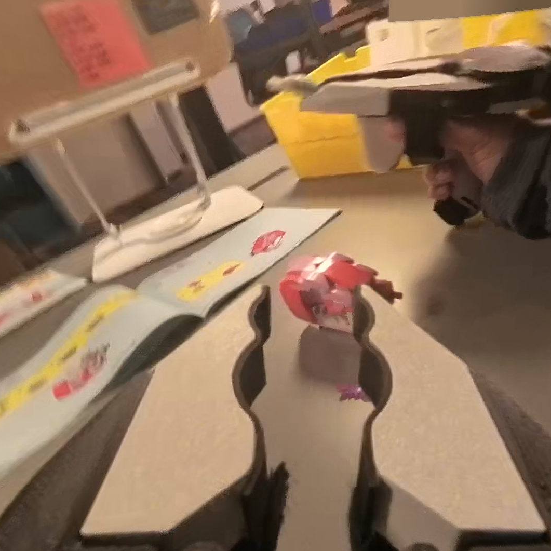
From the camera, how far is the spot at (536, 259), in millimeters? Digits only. 270
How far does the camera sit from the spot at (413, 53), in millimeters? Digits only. 531
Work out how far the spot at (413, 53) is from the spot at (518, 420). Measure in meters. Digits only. 0.553
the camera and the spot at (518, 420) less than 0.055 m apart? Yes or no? No.
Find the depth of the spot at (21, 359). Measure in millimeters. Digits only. 408
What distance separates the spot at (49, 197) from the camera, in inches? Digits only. 157.9
